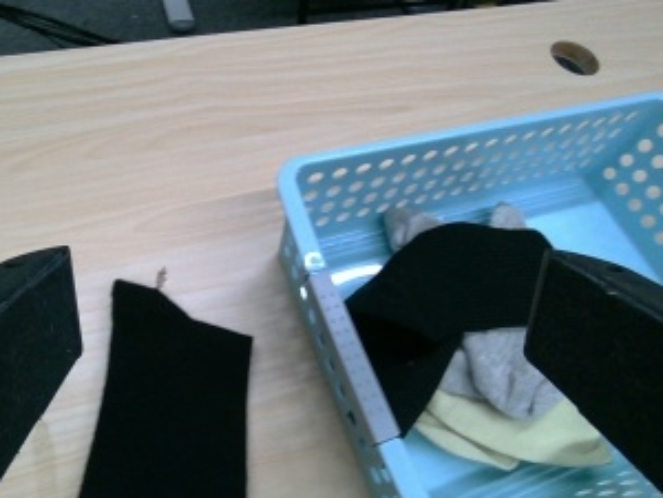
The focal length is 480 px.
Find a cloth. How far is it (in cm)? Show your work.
Pixel: (166, 461)
Opposite edges: (103, 406), (244, 430)
Size in the image = √((244 - 103)² + (430 - 406)²) = 143 px
True size ≈ 8.0 cm
Distance = focal length × true size / size in the image = 480 × 8.0 / 143 = 26.9 cm
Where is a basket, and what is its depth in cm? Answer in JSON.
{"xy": [600, 167], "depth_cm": 37.3}
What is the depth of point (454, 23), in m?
0.473
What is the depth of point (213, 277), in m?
0.311
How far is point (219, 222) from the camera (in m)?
0.331
